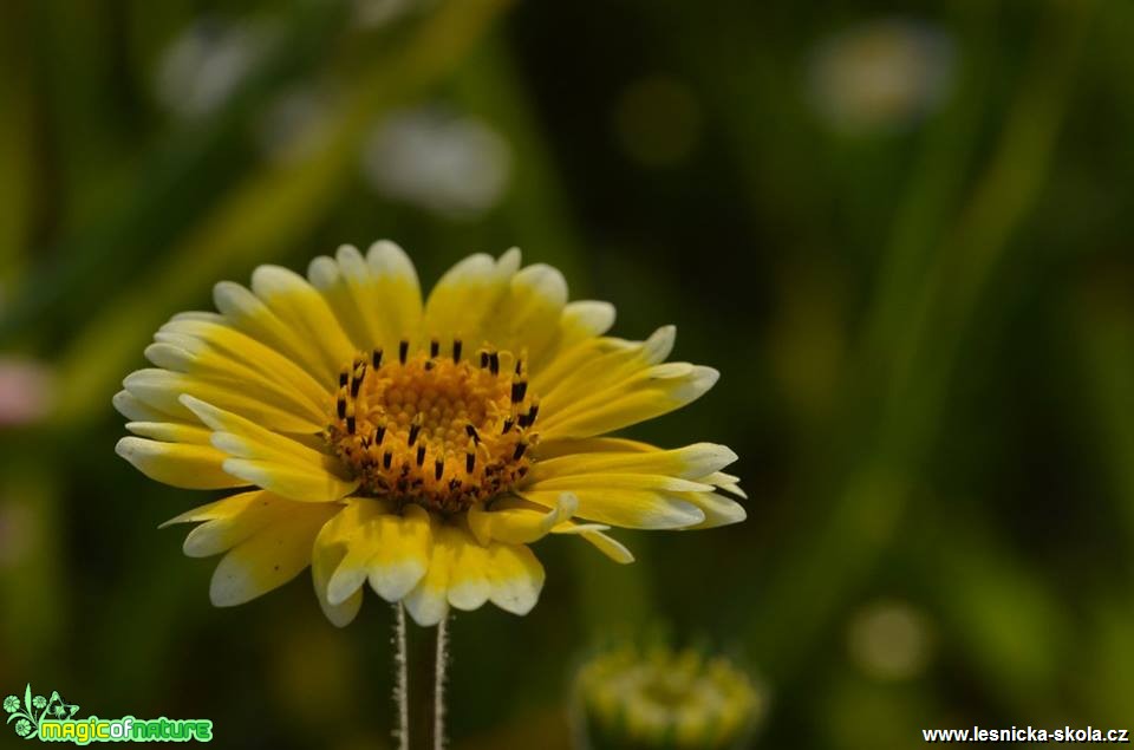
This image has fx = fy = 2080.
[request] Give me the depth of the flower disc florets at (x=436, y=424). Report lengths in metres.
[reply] around 0.148m
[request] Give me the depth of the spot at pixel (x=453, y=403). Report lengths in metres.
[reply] around 0.150m
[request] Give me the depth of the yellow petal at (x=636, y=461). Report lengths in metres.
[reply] around 0.135m
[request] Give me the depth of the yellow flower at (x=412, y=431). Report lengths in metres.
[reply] around 0.141m
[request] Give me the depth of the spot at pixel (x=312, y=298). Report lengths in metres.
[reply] around 0.143m
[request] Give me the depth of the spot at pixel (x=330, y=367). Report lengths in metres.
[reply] around 0.144m
